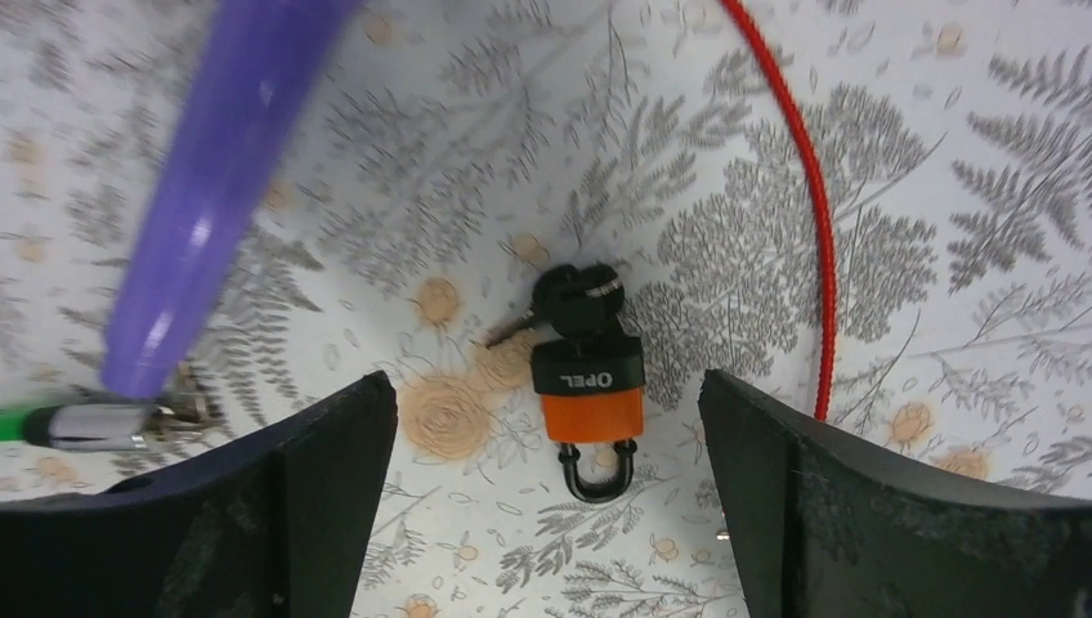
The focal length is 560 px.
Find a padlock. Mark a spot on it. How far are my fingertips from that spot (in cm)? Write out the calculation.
Where the fingertips would meet: at (548, 384), depth ≈ 14.9 cm
Padlock: at (589, 397), depth ≈ 22.4 cm
Ahead = object depth − fingertip depth = 22.4 − 14.9 = 7.5 cm
Right of the fingertips ≈ 1.6 cm
Down from the fingertips ≈ 1.4 cm
Straight-line distance = √(ahead² + right² + down²) = √(7.5² + 1.6² + 1.4²) = 7.8 cm
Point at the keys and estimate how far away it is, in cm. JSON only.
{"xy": [574, 294], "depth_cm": 21.8}
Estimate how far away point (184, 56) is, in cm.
20.8
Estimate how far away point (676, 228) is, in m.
0.227
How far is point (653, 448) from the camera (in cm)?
26.0
